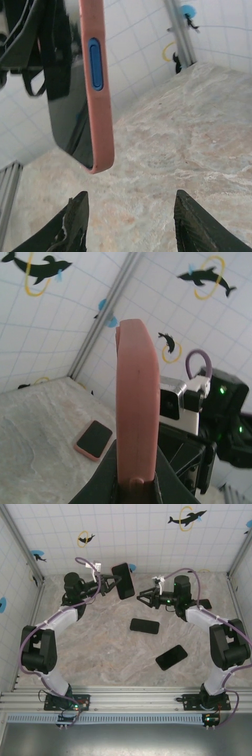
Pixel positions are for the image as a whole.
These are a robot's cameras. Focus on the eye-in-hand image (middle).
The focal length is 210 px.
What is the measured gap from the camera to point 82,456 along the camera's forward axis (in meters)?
0.509

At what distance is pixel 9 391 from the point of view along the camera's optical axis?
571mm

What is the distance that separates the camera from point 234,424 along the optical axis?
29.4 cm

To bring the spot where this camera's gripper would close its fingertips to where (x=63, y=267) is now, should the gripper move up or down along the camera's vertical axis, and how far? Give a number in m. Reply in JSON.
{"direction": "up", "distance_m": 0.300}

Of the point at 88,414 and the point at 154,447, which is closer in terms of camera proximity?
the point at 154,447

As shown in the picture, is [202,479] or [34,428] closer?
[202,479]

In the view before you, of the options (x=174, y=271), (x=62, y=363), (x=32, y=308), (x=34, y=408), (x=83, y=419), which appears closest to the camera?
(x=32, y=308)

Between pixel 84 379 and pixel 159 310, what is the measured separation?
1.351ft

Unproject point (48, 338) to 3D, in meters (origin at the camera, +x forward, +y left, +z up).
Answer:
(0.614, 0.229, 0.116)

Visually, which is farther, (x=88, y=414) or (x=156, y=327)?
(x=156, y=327)

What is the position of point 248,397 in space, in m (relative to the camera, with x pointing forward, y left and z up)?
(0.689, -0.419, -0.067)

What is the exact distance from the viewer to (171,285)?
703 millimetres

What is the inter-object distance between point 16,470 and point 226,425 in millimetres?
386

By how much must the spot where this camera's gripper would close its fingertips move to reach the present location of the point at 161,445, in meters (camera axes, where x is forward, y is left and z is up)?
(0.135, -0.036, -0.043)

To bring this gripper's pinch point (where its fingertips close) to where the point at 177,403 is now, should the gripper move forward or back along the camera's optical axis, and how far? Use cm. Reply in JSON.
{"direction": "forward", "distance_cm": 12.2}

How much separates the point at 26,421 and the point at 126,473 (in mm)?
516

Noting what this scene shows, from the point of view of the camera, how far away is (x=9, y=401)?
54.0 cm

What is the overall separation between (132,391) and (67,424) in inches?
22.23

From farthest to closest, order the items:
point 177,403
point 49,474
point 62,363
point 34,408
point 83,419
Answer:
1. point 62,363
2. point 83,419
3. point 34,408
4. point 49,474
5. point 177,403

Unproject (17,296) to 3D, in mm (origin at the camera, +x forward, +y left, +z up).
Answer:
(440, 230, 172)

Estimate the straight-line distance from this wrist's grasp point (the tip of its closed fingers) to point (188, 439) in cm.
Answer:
15.4

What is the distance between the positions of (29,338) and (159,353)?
435mm

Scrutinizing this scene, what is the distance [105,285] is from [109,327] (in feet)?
0.511

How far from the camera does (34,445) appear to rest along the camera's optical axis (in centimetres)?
46.4

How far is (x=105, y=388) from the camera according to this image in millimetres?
852

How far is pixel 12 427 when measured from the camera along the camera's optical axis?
1.558 ft

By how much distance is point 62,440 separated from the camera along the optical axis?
52.2 centimetres
